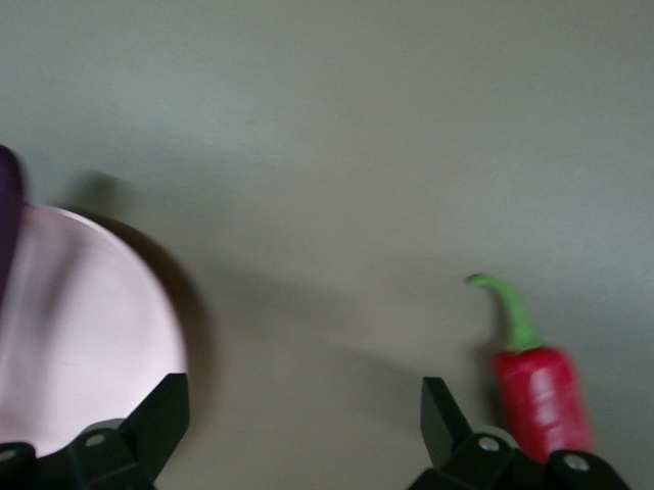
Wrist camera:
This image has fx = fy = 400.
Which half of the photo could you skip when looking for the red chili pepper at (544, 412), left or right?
Left

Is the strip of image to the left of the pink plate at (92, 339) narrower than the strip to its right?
Yes

